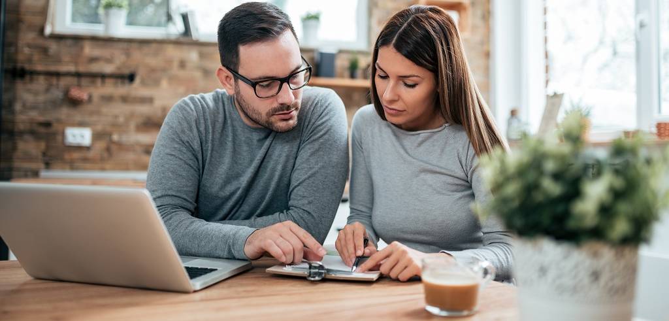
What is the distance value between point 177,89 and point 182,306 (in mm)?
2716

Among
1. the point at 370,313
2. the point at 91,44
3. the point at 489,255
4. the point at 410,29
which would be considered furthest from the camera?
the point at 91,44

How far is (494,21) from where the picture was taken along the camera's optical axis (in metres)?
3.65

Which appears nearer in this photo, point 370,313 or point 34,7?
point 370,313

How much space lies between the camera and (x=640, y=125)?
269 cm

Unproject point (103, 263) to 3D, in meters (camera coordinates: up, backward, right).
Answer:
(-0.17, -0.92, -0.39)

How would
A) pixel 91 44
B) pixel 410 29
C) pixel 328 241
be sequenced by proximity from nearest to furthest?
pixel 410 29 < pixel 328 241 < pixel 91 44

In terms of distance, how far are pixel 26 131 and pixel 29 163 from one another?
18 centimetres

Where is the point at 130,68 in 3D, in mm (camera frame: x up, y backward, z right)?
(552, -3301, -1233)

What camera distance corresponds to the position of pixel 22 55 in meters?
3.19

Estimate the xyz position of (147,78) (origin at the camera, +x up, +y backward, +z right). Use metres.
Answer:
(0.50, -3.32, -1.13)

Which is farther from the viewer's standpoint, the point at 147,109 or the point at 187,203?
the point at 147,109

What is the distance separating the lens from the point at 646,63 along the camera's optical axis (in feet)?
8.76

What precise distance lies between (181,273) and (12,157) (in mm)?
2846

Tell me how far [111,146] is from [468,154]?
2.53 metres

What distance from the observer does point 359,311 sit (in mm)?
786

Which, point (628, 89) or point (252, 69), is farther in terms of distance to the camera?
point (628, 89)

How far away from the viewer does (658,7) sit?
8.59 ft

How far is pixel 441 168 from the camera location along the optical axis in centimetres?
139

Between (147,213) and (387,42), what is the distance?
800 millimetres

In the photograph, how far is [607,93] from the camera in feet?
9.71

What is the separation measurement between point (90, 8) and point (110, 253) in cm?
296

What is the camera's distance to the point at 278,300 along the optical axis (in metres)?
0.85
